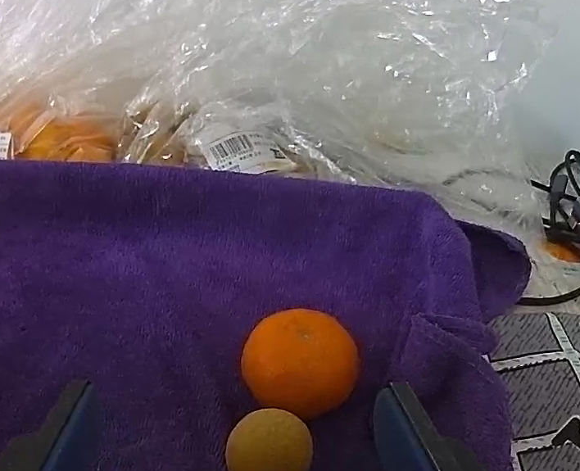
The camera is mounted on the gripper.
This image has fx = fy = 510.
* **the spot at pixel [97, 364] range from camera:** 17.9 cm
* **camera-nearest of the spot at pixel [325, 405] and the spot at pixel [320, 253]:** The spot at pixel [325, 405]
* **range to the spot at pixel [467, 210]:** 29.2 cm
